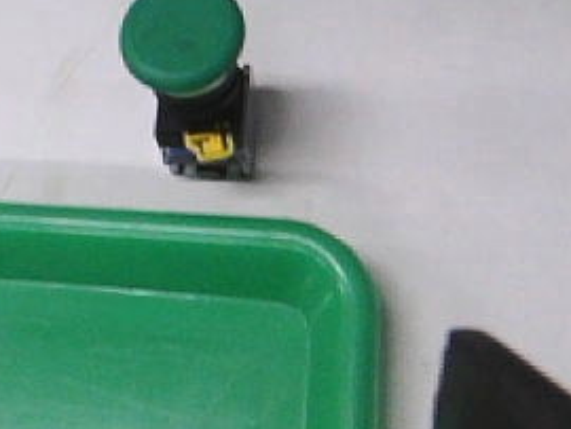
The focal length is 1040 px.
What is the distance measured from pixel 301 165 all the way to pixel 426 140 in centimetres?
4.4

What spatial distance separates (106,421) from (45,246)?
0.200 ft

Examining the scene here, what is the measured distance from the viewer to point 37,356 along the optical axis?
1.155 feet

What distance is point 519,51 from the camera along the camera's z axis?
0.38 m

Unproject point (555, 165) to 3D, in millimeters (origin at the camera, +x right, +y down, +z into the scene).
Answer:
(88, -17, 366)

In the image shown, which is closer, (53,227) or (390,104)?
(53,227)

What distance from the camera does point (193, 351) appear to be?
0.35 m

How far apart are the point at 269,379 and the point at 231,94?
0.09m

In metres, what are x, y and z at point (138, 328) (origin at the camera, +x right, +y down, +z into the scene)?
(-0.050, 0.039, 0.354)

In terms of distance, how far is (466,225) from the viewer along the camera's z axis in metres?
0.36

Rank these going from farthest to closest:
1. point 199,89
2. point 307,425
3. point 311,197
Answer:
point 311,197 > point 307,425 > point 199,89

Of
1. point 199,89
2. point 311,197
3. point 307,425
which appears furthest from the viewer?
point 311,197

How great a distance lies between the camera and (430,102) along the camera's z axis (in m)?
0.38

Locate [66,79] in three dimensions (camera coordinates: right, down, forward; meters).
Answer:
(-0.083, -0.052, 0.391)

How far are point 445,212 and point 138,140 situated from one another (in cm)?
11.0

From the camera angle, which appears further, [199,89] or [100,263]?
[100,263]

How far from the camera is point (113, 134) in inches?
14.97

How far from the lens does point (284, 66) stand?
0.39m

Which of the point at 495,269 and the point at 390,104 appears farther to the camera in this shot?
the point at 390,104

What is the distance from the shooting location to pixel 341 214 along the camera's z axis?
14.31 inches

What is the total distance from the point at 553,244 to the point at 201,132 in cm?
11.9

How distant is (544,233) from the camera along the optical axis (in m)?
0.36

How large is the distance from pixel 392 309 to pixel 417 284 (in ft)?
0.04
